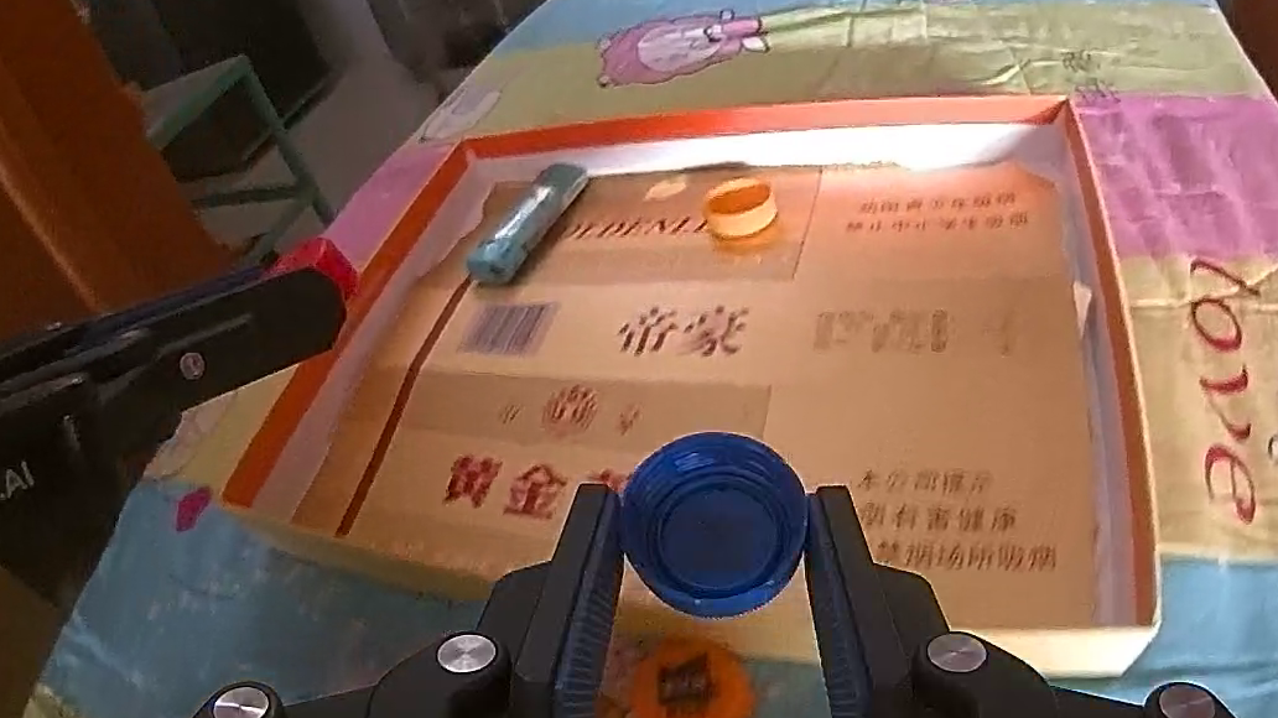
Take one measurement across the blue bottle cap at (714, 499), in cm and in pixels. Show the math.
Physical span ≈ 3.1 cm
Edge pixels: (714, 432), (714, 619)
Apparent span = 619 - 432 = 187 px
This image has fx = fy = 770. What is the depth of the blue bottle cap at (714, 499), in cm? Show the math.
Distance = focal length * physical span / apparent span = 770 * 3.1 / 187 = 12.8 cm
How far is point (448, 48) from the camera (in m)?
2.054
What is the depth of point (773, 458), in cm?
12.5
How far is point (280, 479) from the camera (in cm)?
25.9
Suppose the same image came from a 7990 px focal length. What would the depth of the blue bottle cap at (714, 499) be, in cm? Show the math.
Distance = focal length * physical span / apparent span = 7990 * 3.1 / 187 = 132.5 cm
